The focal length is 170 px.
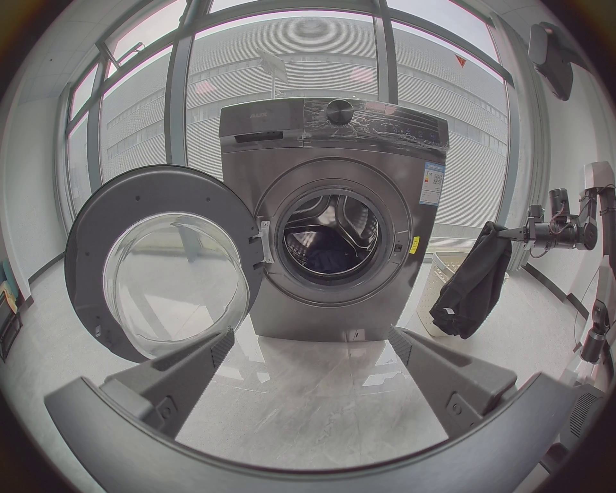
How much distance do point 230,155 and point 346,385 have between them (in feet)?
2.668

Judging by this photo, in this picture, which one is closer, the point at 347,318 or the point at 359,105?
the point at 359,105

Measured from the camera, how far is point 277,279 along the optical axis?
52.6cm

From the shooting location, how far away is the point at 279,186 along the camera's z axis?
39.7 centimetres

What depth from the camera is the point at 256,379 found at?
0.498 metres

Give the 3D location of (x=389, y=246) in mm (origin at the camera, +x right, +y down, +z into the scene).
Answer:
(233, 0, 448)

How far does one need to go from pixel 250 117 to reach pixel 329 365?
83.4 centimetres

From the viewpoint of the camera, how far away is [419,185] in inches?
14.26

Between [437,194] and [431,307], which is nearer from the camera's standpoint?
[437,194]

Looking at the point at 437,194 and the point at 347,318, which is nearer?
the point at 437,194

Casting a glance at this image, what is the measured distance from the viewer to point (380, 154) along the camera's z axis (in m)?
0.339

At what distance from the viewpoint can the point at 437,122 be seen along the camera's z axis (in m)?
0.286

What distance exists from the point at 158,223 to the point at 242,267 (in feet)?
0.712

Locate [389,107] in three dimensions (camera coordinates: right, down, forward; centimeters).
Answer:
(18.8, -32.3, 29.1)

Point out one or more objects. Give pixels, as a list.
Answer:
- drum (331, 234)
- open machine door (160, 257)

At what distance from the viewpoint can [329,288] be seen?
522 mm

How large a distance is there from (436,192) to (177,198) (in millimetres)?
589

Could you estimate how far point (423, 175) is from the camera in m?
0.348
